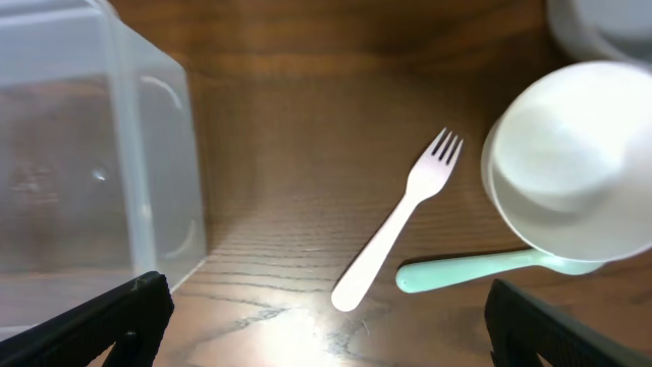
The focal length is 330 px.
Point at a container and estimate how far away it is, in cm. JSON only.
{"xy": [103, 213], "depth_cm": 27.5}
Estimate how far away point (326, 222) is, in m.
0.260
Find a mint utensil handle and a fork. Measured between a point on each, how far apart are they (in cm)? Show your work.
Mint utensil handle: at (422, 276), depth ≈ 25.1 cm
Fork: at (433, 167), depth ≈ 23.9 cm
Gap in the image plane ≈ 8.3 cm
Depth gap = 25.1 - 23.9 = 1.2 cm
Distance = √(gap in the image plane² + depth gap²) = √(8.3² + 1.2²) = 8.4 cm
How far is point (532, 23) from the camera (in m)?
0.236
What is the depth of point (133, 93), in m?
0.185
